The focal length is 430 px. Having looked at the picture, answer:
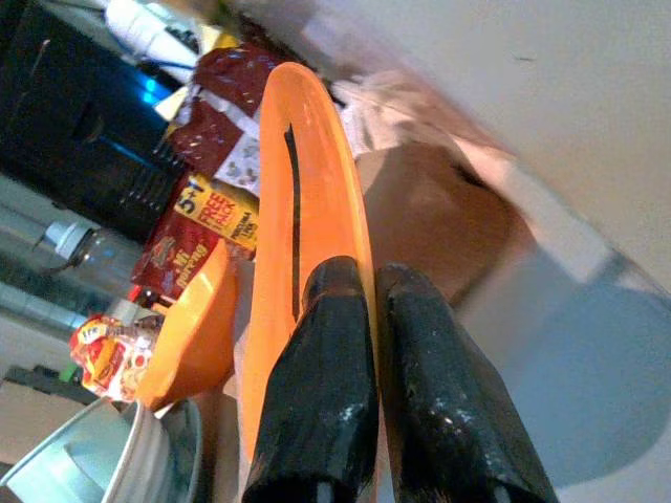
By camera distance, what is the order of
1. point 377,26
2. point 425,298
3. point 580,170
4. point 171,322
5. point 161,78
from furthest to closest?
point 161,78 → point 171,322 → point 580,170 → point 377,26 → point 425,298

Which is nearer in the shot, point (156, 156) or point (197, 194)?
point (197, 194)

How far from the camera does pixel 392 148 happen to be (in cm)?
31.7

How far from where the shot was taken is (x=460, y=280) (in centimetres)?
19.3

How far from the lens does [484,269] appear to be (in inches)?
7.29

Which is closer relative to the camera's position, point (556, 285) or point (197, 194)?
point (556, 285)

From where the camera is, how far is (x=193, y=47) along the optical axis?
676mm

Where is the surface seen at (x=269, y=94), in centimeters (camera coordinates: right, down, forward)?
(-3.4, -8.0, 22.4)

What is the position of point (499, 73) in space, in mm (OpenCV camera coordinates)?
(56, -58, 142)

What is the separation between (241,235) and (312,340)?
1.633 ft

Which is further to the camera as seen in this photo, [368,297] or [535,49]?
[535,49]

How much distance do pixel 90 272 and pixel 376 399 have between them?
72.8 cm

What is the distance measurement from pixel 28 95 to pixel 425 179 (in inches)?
26.38

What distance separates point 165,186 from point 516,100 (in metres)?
0.679

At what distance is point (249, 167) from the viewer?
0.494 meters

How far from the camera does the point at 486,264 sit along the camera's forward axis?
7.30 inches

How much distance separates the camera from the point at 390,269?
0.088 metres

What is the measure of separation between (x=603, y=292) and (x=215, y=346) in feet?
1.000

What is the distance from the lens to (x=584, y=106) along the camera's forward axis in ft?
0.502

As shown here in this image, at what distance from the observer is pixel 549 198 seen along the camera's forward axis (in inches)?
6.54

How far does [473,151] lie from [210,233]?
1.421 ft

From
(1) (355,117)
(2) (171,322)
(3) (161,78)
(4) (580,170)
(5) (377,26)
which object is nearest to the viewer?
(5) (377,26)

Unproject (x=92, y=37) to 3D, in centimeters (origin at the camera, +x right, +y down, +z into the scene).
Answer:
(-36.3, -31.2, 63.2)
